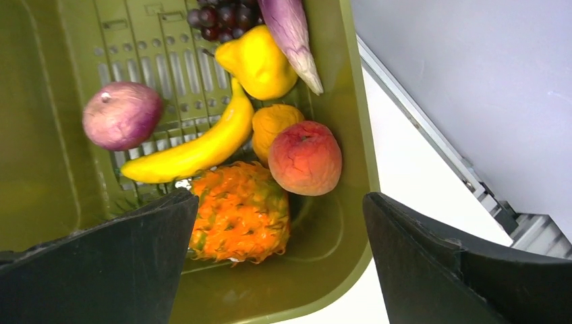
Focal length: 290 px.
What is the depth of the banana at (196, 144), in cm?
30.1
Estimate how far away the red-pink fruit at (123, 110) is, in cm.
27.4
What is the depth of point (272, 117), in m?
0.282
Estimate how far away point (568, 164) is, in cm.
32.7
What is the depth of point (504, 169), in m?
0.401
